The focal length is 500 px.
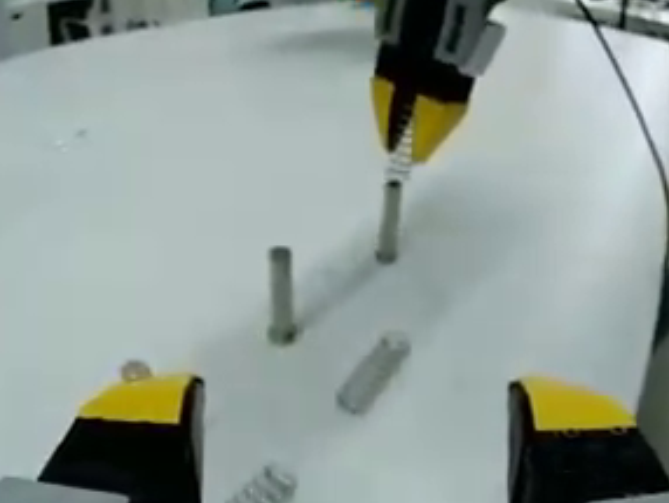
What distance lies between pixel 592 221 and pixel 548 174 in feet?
0.301

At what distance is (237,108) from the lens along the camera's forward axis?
605 mm

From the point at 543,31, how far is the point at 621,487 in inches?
61.38

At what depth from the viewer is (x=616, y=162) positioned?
0.491 metres

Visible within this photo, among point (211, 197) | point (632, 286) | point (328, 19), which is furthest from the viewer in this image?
point (328, 19)

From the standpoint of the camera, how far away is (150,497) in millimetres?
73

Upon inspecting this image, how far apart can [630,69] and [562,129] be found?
0.582 m

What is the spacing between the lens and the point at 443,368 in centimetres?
26.1

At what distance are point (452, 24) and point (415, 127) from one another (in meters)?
0.064

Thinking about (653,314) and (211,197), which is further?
(211,197)

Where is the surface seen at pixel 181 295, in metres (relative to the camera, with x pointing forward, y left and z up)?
(0.305, 0.097, -0.031)

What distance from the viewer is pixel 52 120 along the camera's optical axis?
1.853 ft

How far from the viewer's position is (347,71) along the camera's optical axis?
30.84 inches

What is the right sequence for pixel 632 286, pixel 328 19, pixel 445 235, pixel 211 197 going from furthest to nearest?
pixel 328 19
pixel 211 197
pixel 445 235
pixel 632 286

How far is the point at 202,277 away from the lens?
0.321 metres

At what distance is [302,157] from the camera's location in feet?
1.592

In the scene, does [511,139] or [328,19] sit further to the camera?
[328,19]

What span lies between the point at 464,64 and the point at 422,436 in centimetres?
19.0

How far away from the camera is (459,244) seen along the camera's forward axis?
361 mm

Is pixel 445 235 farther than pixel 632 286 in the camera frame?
Yes

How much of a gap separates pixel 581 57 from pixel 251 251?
103.3 cm

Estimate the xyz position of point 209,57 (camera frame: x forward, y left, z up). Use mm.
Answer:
(853, 239, 352)

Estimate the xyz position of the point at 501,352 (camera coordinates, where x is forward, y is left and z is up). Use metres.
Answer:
(0.268, -0.093, -0.060)
